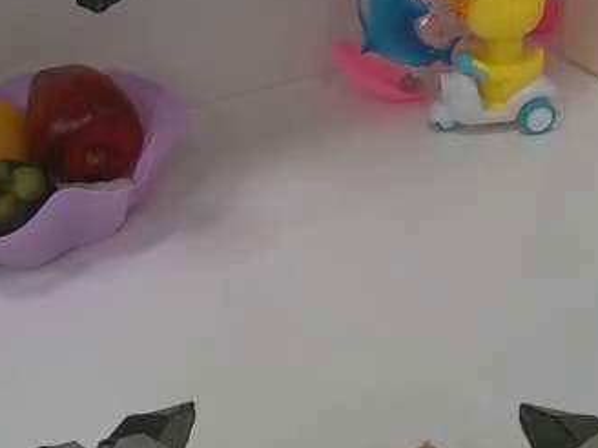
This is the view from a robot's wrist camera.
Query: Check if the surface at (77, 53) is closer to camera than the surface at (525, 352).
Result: no
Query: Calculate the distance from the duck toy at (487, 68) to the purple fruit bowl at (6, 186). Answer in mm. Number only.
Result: 320
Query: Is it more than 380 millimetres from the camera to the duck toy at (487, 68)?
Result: yes
